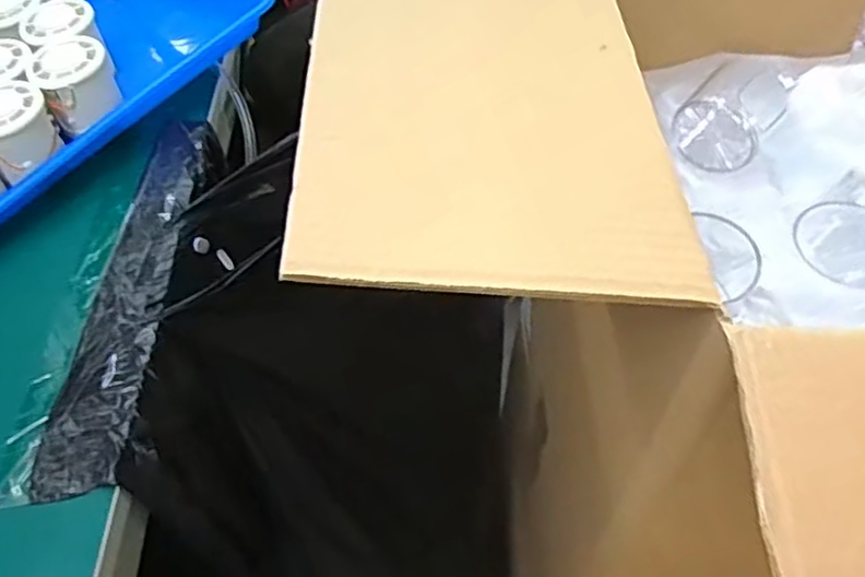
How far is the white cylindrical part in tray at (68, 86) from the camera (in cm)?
53.6
